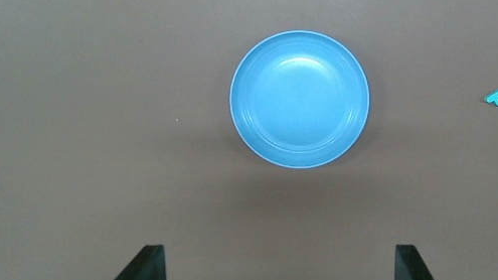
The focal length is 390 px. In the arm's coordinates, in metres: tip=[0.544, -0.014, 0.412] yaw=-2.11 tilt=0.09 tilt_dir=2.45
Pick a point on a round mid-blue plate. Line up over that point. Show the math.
Round mid-blue plate: at (299, 97)
Spot straight below the gripper: (302, 99)
Gap right in the picture ≈ -0.006 m
Gap up in the picture ≈ 0.004 m
Picture right, in the arm's axes = (cos(yaw), sin(yaw)) = (cos(-2.11), sin(-2.11)) = (-0.513, -0.858)
Picture up, in the arm's axes = (-sin(yaw), cos(yaw)) = (0.858, -0.513)
Move = gap right * picture right + gap up * picture up = -0.006 * (-0.513, -0.858) + 0.004 * (0.858, -0.513) = (0.007, 0.003) m
Goal = tip + move = (0.544, -0.014) + (0.007, 0.003) = (0.551, -0.011) m
Distance to move = sqrt(0.007^2 + 0.003^2) = 0.008 m
Lined up to begin with (within 0.02 m)? 0.008 < 0.02, so yes
